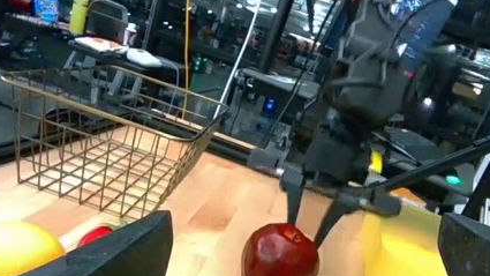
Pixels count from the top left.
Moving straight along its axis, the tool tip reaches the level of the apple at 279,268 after 19 centimetres.
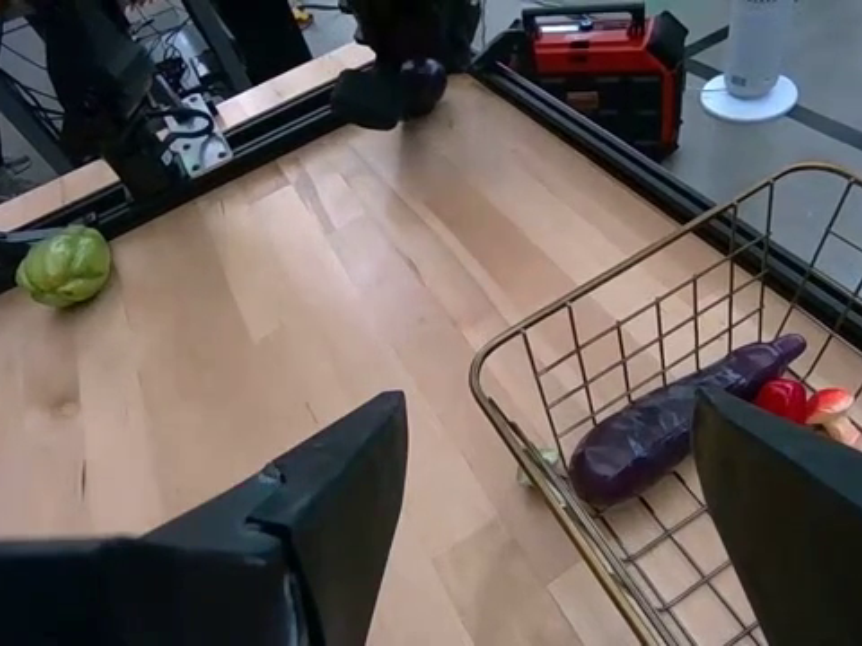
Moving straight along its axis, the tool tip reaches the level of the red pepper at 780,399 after 20 centimetres.
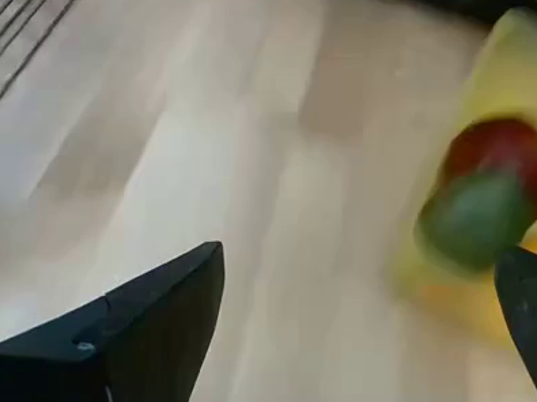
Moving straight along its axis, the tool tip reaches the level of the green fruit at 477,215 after 11 centimetres.
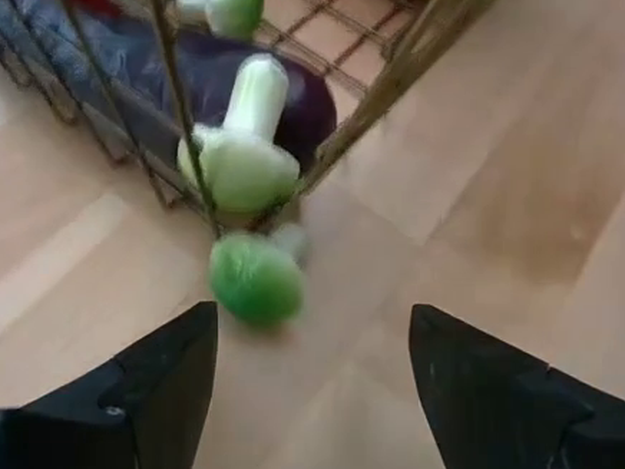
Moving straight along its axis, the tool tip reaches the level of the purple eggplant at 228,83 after 3 centimetres.
